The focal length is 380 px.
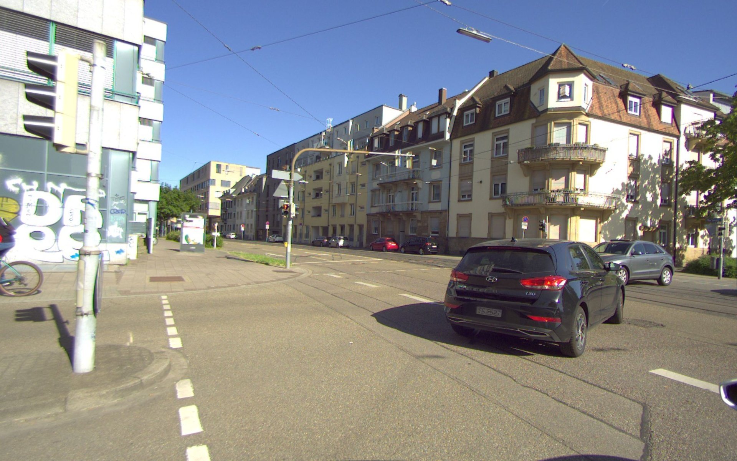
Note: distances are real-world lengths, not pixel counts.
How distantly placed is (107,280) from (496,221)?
95.3 feet

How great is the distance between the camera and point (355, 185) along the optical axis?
51148mm

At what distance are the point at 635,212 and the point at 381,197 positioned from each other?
25.7 m

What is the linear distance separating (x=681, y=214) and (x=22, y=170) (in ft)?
146

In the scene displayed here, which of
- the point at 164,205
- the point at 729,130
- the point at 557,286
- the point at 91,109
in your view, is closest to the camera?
the point at 91,109

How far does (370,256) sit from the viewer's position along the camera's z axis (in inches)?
961

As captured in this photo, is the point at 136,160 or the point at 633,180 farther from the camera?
the point at 136,160

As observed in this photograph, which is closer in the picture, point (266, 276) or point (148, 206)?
point (266, 276)

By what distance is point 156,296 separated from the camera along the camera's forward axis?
835cm

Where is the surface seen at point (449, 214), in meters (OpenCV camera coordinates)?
(7.68, -1.79, 37.22)

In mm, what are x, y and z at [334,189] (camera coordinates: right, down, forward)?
(-5341, -6092, 54579)

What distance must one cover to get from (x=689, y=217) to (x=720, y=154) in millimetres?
5547

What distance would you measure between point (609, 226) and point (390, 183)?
22.2 meters

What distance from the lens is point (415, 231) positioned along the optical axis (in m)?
41.2

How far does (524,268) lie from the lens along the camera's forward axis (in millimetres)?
4688

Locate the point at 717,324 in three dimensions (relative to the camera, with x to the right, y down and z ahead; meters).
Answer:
(6.17, 1.56, 6.73)

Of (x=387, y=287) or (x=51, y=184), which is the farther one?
(x=51, y=184)

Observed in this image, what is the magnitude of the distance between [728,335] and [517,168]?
26.9 meters

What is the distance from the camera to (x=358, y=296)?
9.02 m

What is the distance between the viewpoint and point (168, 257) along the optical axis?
668 inches

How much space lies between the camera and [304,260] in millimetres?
21708

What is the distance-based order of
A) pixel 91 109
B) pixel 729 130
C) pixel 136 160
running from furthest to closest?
pixel 136 160, pixel 729 130, pixel 91 109

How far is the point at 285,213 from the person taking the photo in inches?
676
